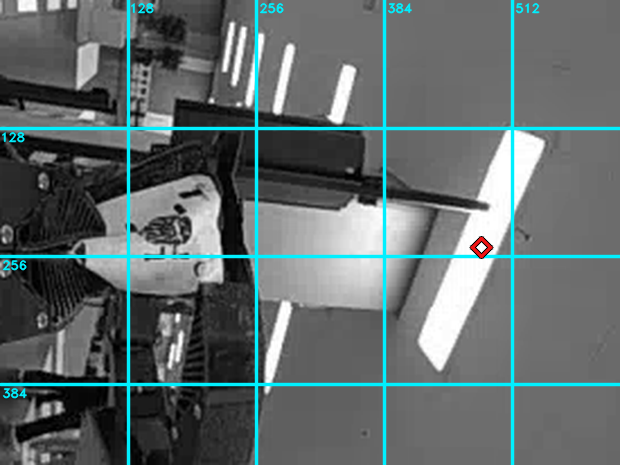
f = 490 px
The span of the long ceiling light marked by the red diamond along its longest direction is 124cm.
